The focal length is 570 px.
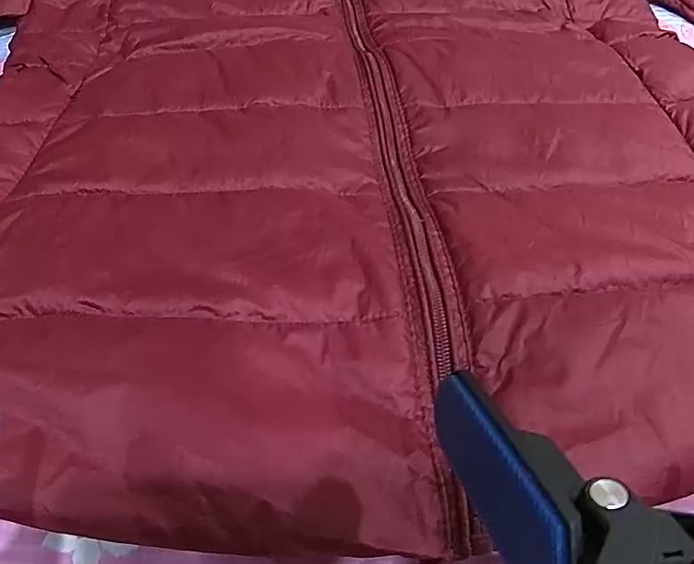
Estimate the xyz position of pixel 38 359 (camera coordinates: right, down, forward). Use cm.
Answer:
(-9.9, 2.8, 16.4)

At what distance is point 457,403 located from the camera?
11.0 centimetres

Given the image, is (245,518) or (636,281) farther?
(636,281)

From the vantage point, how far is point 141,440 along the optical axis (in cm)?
15.2

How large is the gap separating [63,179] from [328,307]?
134 millimetres

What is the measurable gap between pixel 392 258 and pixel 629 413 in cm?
10.6

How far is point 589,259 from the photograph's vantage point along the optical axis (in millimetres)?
214

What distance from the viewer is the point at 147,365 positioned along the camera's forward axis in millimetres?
168

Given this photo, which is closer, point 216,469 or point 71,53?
point 216,469

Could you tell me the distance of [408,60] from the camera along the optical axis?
28.9 cm

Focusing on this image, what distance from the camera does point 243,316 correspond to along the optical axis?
187 millimetres

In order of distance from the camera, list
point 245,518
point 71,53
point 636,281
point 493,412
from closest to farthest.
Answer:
1. point 493,412
2. point 245,518
3. point 636,281
4. point 71,53

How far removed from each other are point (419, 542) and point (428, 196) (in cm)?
13.9

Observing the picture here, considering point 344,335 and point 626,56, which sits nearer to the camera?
point 344,335

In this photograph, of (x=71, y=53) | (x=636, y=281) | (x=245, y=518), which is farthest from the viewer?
(x=71, y=53)

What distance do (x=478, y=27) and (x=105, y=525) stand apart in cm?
33.1

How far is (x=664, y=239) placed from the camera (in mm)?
222

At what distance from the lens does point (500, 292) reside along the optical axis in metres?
0.202

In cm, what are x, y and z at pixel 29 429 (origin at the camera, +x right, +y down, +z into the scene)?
(-9.5, 4.9, 15.0)

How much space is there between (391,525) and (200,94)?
218 mm

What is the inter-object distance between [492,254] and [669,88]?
0.199 m

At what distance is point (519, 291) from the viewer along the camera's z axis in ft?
0.663

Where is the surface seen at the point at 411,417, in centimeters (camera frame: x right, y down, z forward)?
(2.1, 4.2, 17.3)
